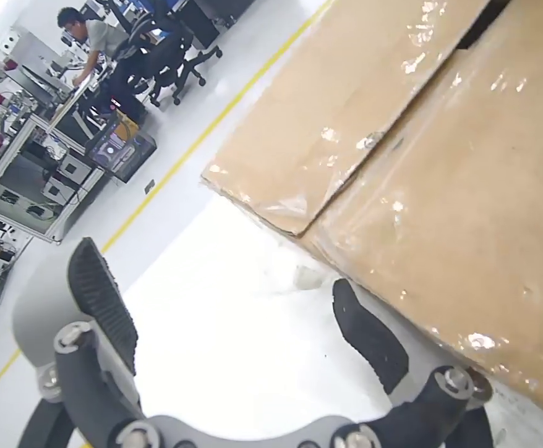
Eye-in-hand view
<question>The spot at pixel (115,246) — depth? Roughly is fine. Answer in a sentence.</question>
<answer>From the look of it, the spot at pixel (115,246) is 2.2 meters from the camera.</answer>
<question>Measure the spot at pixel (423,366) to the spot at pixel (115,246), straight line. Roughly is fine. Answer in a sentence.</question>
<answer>The 3D distance between the spot at pixel (423,366) and the spot at pixel (115,246) comes to 2.4 meters.</answer>
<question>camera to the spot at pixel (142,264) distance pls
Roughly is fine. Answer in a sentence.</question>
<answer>The depth at the spot at pixel (142,264) is 1.8 meters.</answer>
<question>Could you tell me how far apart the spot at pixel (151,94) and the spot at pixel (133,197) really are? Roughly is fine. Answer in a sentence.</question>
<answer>The distance of the spot at pixel (151,94) from the spot at pixel (133,197) is about 1.5 meters.</answer>
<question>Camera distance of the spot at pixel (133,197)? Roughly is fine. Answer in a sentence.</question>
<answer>In camera coordinates, the spot at pixel (133,197) has a depth of 2.4 meters.</answer>
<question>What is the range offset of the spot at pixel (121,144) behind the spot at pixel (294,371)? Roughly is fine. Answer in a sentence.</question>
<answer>The spot at pixel (121,144) is farther from the camera than the spot at pixel (294,371) by 2.4 meters.</answer>
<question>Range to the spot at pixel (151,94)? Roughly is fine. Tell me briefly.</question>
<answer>The spot at pixel (151,94) sits 3.3 meters from the camera.</answer>
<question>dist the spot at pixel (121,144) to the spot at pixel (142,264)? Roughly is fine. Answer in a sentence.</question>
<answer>The distance from the spot at pixel (121,144) to the spot at pixel (142,264) is 1.4 meters.</answer>
